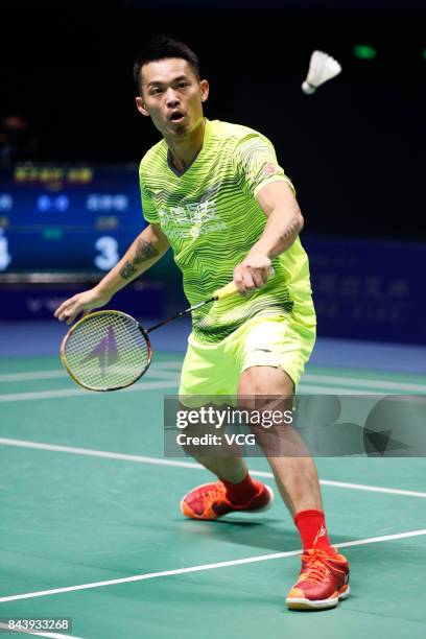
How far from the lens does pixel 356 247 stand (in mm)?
19549

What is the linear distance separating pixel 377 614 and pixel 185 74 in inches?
79.0

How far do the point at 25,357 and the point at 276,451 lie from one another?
10.8 meters

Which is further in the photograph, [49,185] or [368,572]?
[49,185]

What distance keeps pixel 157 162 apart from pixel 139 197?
1237 centimetres

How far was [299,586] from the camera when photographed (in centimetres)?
708

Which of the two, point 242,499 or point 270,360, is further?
point 242,499

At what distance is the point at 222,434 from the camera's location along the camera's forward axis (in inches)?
342

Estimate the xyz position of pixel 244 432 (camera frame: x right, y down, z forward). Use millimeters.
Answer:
(167, 595, 12015)

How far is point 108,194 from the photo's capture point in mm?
20802

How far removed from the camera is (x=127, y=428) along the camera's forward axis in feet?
41.7

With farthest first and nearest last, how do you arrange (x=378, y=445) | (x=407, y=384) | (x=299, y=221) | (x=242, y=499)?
(x=407, y=384) → (x=378, y=445) → (x=242, y=499) → (x=299, y=221)

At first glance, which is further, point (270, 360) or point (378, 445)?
point (378, 445)

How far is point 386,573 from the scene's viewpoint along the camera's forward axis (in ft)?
25.3

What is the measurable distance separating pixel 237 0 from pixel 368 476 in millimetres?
11543

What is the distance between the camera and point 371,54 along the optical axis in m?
22.6

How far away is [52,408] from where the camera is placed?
13.8 m

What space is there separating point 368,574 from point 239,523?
1.41m

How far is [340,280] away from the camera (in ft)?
64.8

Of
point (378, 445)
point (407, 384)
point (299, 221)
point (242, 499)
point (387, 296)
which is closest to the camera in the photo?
point (299, 221)

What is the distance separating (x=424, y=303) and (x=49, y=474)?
351 inches

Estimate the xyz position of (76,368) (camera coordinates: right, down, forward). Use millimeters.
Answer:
(-484, 172, 8125)

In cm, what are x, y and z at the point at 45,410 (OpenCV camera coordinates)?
(-100, 54, 1364)
